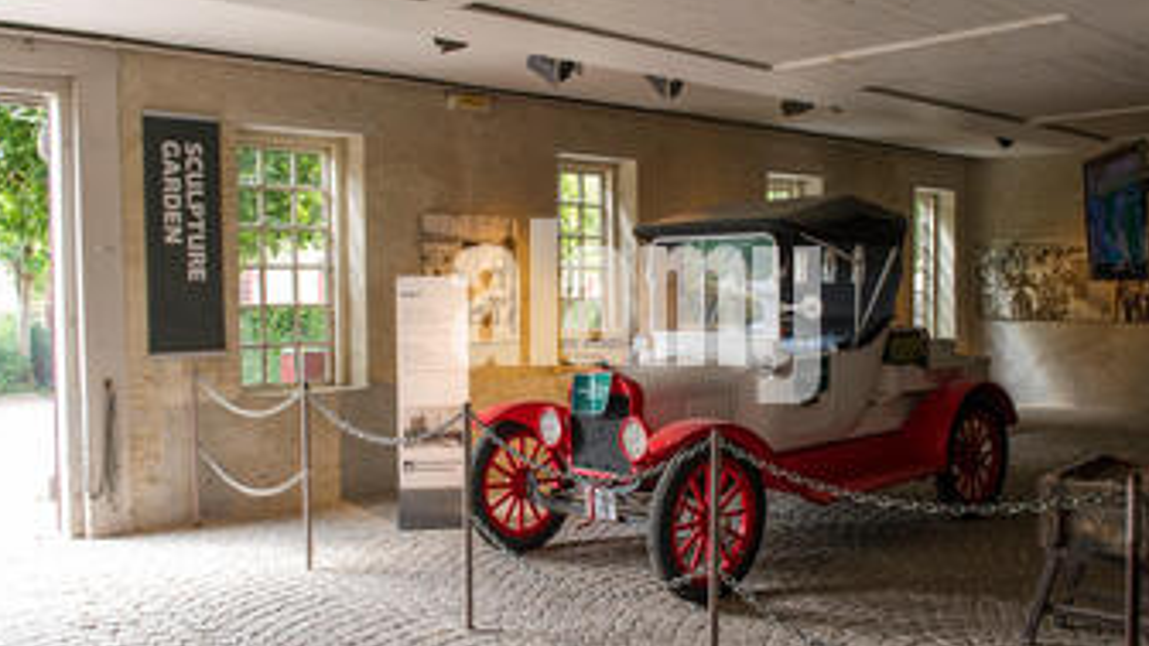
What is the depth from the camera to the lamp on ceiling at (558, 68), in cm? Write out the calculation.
Opposite edges: (525, 62), (582, 73)
True size across the view ~ 37.0 cm
Apparent size = sqrt((582 - 525)**2 + (73 - 62)**2) = 58 px
Focal length ~ 1100 px
Depth = focal length * true size / apparent size = 1100 * 37.0 / 58 = 701.7 cm
